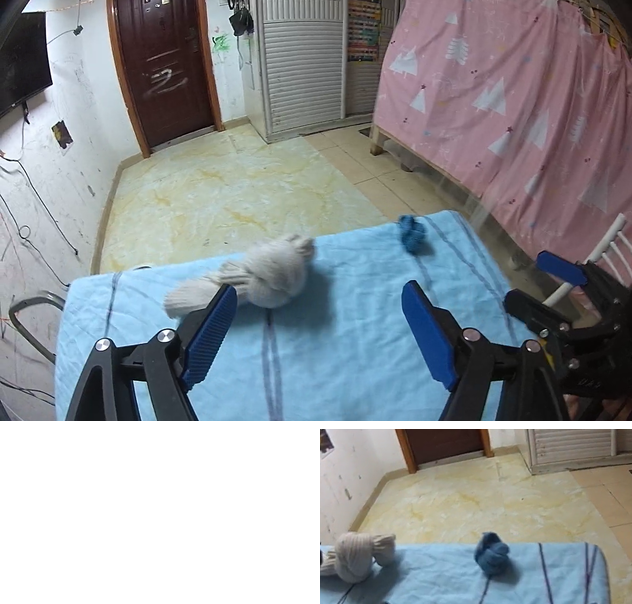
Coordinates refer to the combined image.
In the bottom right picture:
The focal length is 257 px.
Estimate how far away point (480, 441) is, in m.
2.483
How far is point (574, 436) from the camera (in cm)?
183.0
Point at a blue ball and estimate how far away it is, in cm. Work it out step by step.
Pixel: (491, 558)
Endpoints: (481, 537), (504, 573)
Size in the image = sqrt((504 - 481)^2 + (573 - 537)^2) = 43 px
Real size ≈ 4.2 cm
Distance = focal length * real size / size in the image = 257 * 4.2 / 43 = 25.1 cm
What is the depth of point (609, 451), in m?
1.905
